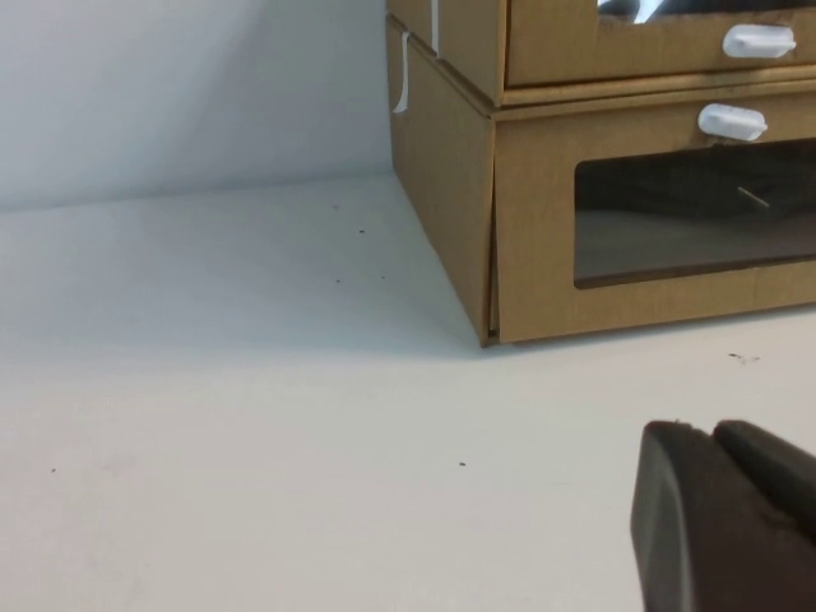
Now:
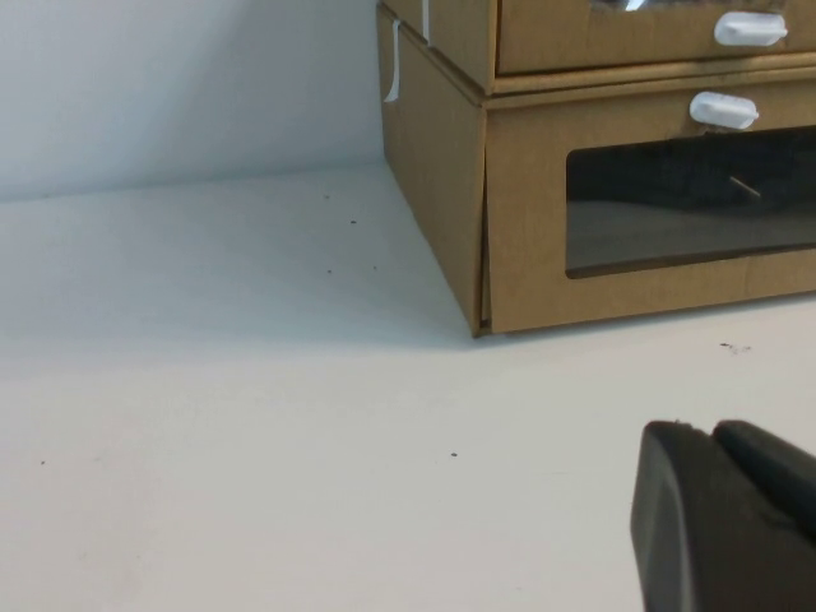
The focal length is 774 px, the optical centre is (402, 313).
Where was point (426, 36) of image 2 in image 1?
[435, 48]
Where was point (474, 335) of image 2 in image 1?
[483, 345]
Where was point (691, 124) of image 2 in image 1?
[700, 135]
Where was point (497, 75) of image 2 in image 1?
[506, 87]
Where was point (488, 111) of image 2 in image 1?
[497, 123]
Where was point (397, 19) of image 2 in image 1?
[406, 31]
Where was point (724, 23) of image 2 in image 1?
[733, 36]
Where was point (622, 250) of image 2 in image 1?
[631, 261]
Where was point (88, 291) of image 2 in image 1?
[99, 299]
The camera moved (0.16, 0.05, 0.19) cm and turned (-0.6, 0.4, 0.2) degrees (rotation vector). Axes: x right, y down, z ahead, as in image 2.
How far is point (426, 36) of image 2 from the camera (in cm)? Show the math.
In image 1: (435, 48)
Lens distortion: small
Without the rotation = (435, 48) rotated by (0.6, -0.4, -0.2) degrees = (429, 39)
Parallax in x = 429 - 426 = 3 px, too small to triangulate
Depth by eye ~ 50.1 cm
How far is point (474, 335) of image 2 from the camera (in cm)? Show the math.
In image 1: (483, 345)
Lens distortion: small
Without the rotation = (483, 345) rotated by (0.6, -0.4, -0.2) degrees = (478, 337)
Parallax in x = 478 - 474 = 4 px, too small to triangulate
Depth by eye ~ 46.2 cm
